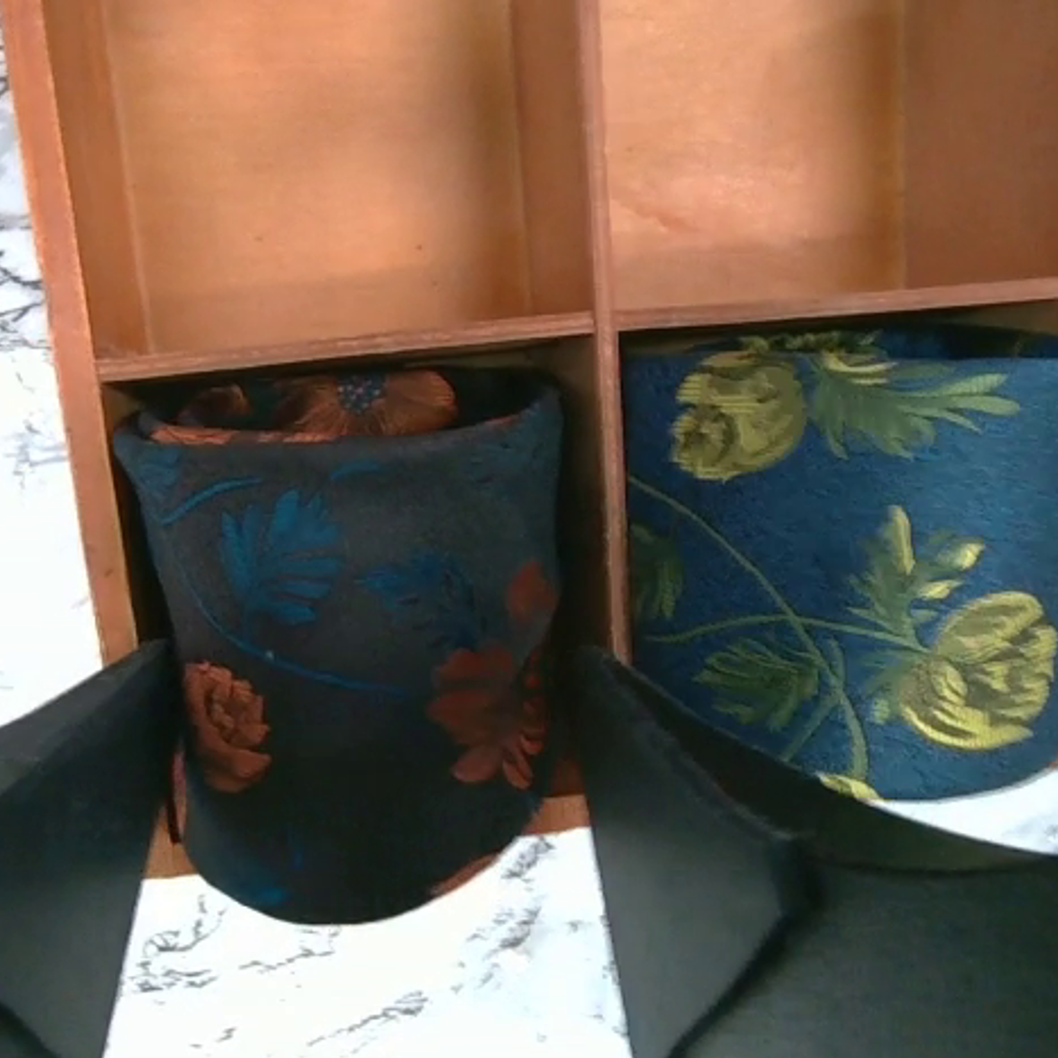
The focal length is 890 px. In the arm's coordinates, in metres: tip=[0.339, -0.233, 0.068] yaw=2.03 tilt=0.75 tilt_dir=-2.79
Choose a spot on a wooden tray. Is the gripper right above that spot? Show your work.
Wooden tray: at (275, 182)
Spot straight below the gripper: (370, 667)
Offset right in the picture ≈ -0.016 m
Offset up in the picture ≈ 0.089 m
Picture right, in the arm's axes = (cos(yaw), sin(yaw)) = (cos(2.03), sin(2.03)) = (-0.443, 0.896)
Picture up, in the arm's axes = (-sin(yaw), cos(yaw)) = (-0.896, -0.443)
Move = offset right * picture right + offset up * picture up = -0.016 * (-0.443, 0.896) + 0.089 * (-0.896, -0.443) = (-0.073, -0.054) m
Goal = tip + move = (0.339, -0.233) + (-0.073, -0.054) = (0.266, -0.287) m
Distance to move = sqrt((-0.073)^2 + (-0.054)^2) = 0.091 m
Lined up (within 0.02 m)? 0.091 >= 0.02, so no
